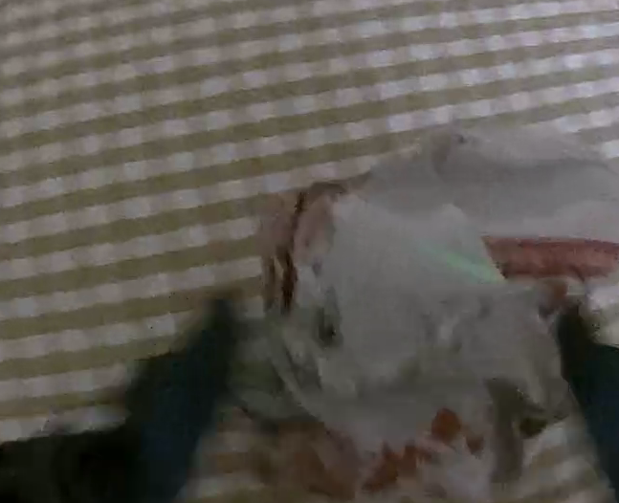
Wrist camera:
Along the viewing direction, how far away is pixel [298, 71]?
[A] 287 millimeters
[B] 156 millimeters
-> [B]
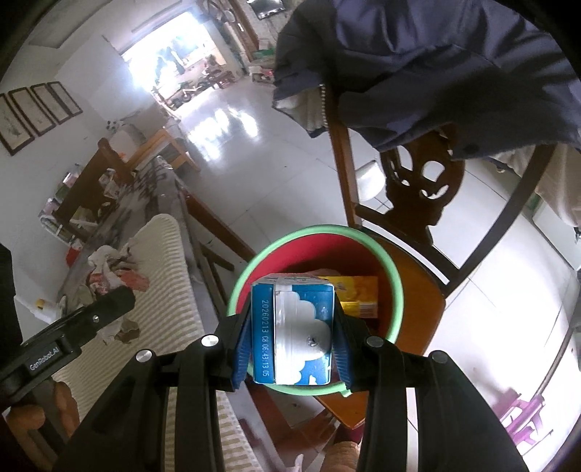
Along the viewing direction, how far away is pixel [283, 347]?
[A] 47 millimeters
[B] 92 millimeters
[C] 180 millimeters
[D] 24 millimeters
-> [B]
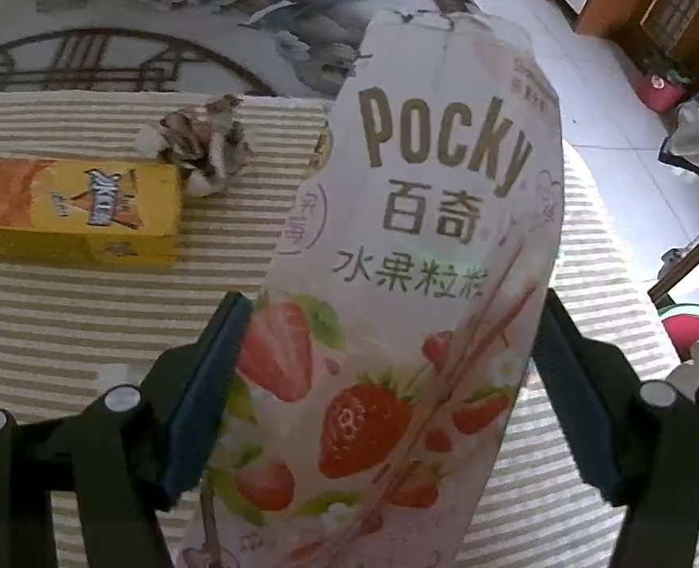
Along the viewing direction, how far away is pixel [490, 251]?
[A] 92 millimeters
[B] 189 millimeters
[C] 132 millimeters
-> [A]
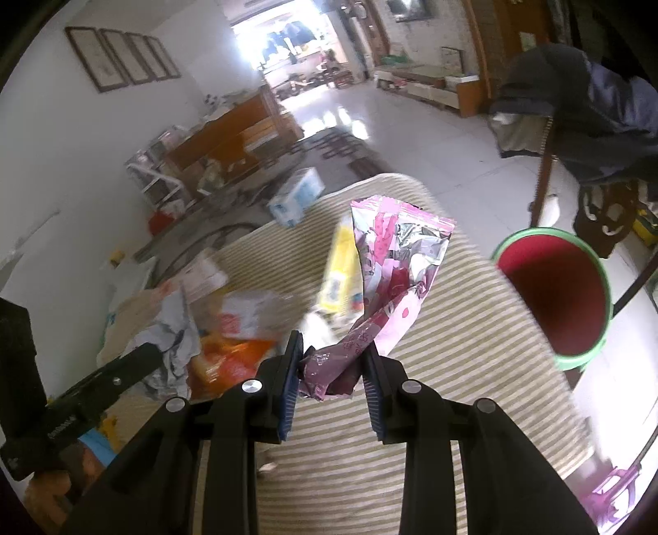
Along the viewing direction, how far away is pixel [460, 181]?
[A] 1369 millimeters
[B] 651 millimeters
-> [A]
